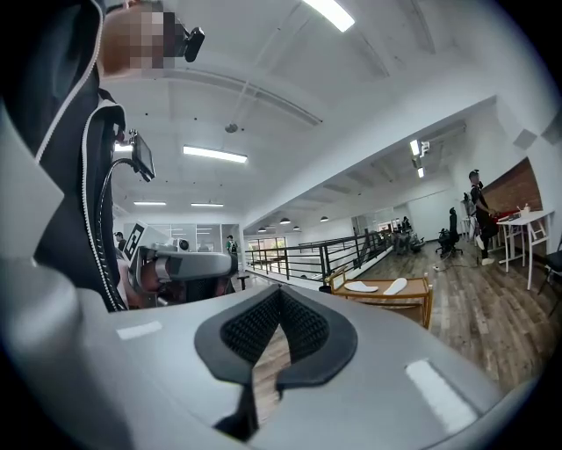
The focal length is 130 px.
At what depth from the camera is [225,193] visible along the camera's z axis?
18.250 feet

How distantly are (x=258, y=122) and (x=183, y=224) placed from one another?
4919 millimetres

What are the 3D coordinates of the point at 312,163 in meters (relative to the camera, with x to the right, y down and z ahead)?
(0.634, -1.153, 2.665)

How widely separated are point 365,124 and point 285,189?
2.309 metres

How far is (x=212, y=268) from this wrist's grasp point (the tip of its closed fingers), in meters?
0.063

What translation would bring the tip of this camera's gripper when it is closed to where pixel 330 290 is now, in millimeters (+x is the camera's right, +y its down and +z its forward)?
(800, 1134, 1841)

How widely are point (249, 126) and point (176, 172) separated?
2910 mm

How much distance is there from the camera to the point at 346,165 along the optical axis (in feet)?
6.452

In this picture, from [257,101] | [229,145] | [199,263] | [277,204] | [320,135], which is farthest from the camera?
[277,204]

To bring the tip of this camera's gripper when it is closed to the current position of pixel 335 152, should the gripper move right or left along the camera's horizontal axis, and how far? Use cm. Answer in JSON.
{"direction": "right", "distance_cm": 95.9}

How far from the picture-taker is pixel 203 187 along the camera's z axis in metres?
4.715

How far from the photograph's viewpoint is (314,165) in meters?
2.598

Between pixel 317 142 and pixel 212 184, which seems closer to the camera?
pixel 317 142

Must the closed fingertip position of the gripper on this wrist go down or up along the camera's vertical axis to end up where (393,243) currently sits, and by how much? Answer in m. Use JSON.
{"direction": "down", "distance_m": 0.946}

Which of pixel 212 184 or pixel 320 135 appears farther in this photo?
pixel 212 184

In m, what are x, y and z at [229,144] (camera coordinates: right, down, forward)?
(-1.298, -1.816, 2.902)

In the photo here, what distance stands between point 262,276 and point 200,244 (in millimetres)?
3026

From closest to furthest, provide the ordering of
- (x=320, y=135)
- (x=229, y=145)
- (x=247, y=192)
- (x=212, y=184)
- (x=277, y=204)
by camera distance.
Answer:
1. (x=320, y=135)
2. (x=229, y=145)
3. (x=277, y=204)
4. (x=212, y=184)
5. (x=247, y=192)

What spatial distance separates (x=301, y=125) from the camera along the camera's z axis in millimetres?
2575

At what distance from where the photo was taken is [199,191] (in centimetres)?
491.6

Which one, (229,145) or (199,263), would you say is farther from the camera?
(229,145)

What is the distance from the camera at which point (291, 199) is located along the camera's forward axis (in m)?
3.182

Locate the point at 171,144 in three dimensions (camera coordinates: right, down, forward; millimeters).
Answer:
(-2651, -1765, 2380)

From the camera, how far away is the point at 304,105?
2.026 m

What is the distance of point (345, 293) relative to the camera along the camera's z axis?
82.0 cm

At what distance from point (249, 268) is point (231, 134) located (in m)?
5.122

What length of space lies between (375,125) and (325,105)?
1085mm
